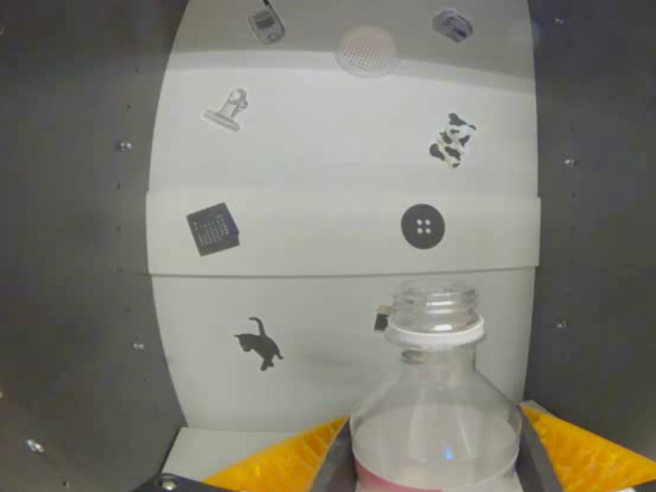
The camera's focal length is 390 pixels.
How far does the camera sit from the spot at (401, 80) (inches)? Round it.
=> 12 in.
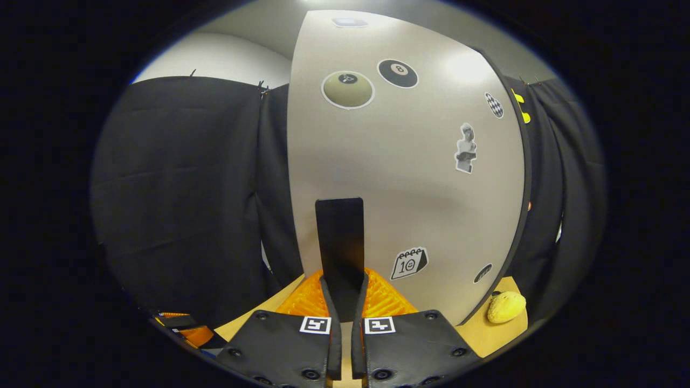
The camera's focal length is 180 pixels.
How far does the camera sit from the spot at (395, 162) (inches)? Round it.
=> 5 in.
